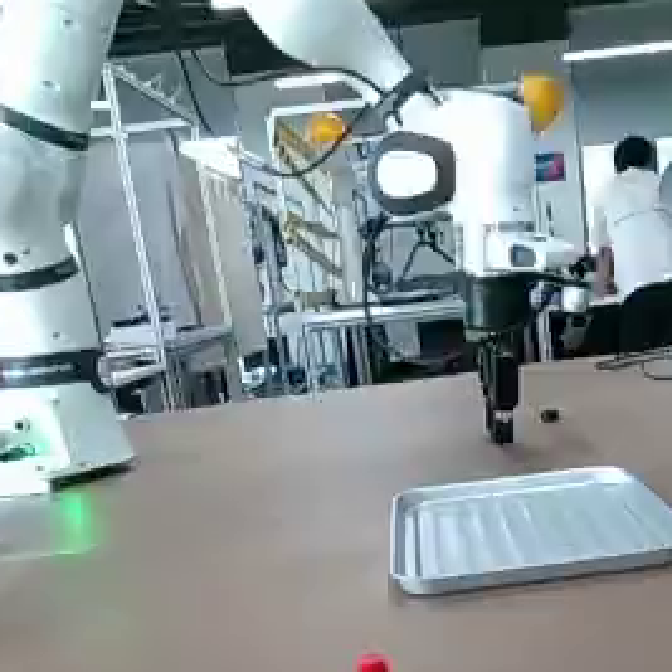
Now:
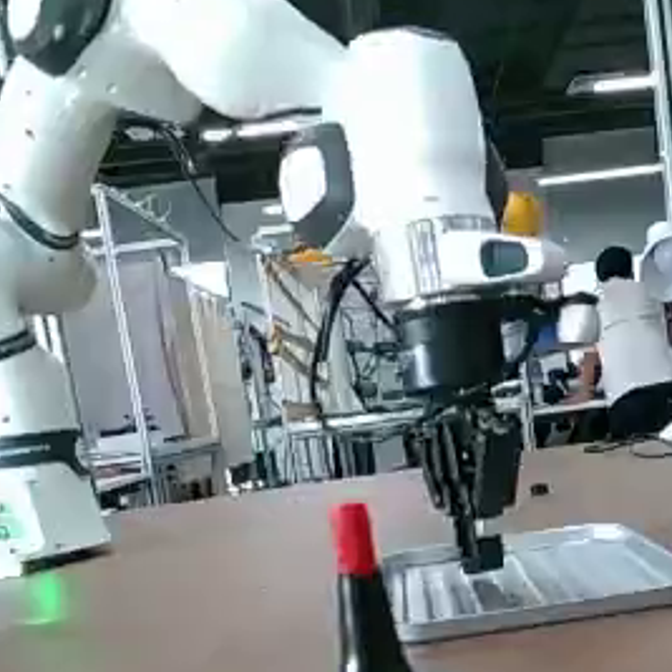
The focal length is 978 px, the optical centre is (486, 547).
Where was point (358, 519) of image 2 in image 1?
[377, 665]
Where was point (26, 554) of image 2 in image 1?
[52, 472]
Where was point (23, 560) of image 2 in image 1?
[50, 477]
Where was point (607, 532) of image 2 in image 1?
[613, 477]
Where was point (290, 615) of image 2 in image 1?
[309, 555]
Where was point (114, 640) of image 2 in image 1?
[144, 575]
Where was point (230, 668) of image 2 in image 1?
[254, 613]
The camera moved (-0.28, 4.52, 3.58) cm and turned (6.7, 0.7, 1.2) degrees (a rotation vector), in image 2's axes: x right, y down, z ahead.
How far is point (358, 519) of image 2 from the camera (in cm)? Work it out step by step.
Same point in image 1: (377, 665)
Lens distortion: small
Corrected for the turn = (377, 665) rotated by (-6.7, -0.7, -1.2) degrees = (366, 786)
Disparity in y = 786 − 519 = 267 px
Pixels from centre = 786 − 547 = 239 px
Depth = (focal length × move down − pixels from centre × move ahead) ÷ disparity = (978 × 4.52 − 239 × 3.58) ÷ 267 = (4420.56 − 855.62) ÷ 267 = 3564.94 ÷ 267 = 13.4 cm
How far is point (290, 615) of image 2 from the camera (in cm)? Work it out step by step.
Same point in image 1: (309, 555)
Lens distortion: small
Corrected for the turn = (309, 555) rotated by (-6.7, -0.7, -1.2) degrees = (297, 674)
Disparity in y = 674 − 615 = 59 px
Pixels from centre = 674 − 547 = 127 px
Depth = (focal length × move down − pixels from centre × move ahead) ÷ disparity = (978 × 4.52 − 127 × 3.58) ÷ 59 = (4420.56 − 454.66) ÷ 59 = 3965.9 ÷ 59 = 67.2 cm
